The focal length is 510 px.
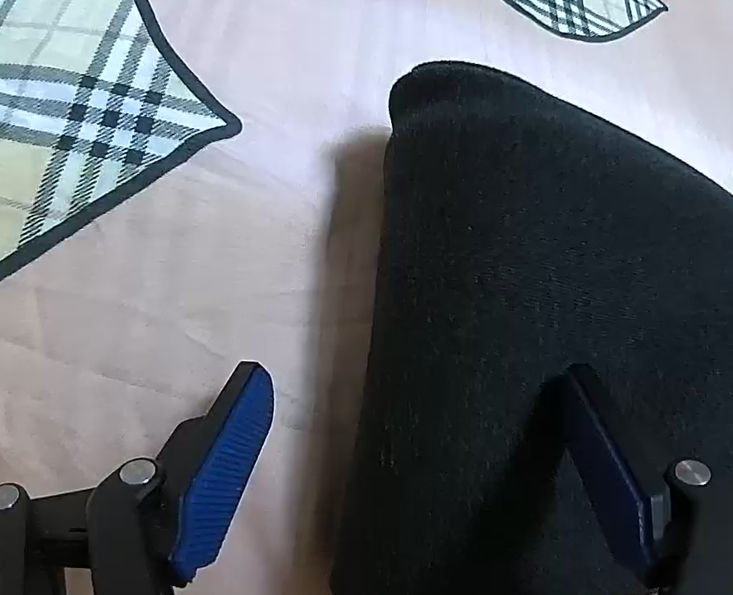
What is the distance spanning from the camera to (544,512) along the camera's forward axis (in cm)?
11.4

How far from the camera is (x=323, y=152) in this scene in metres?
0.171

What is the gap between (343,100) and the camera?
0.592 ft

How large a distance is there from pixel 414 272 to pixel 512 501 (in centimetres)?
6.2

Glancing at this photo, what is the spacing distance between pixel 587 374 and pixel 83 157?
0.158 m

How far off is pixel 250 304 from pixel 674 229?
12.9 centimetres

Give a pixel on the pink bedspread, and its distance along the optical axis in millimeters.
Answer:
[278,212], 159 millimeters

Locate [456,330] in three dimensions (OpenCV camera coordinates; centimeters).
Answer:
(2.1, 0.8, 11.9)

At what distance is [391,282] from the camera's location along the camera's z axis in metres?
0.130

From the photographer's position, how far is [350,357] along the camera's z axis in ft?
0.511

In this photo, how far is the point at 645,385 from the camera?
12.6cm

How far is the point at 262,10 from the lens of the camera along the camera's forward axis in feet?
0.587

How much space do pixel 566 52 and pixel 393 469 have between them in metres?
0.241

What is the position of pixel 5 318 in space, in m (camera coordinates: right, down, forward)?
(-0.104, 0.009, 0.119)

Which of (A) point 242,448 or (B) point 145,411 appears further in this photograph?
(B) point 145,411

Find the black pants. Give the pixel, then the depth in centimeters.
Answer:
(556, 343), 12.1 centimeters

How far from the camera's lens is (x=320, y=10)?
18.9 centimetres

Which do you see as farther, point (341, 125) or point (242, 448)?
point (341, 125)

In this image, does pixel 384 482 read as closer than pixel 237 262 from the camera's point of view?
Yes
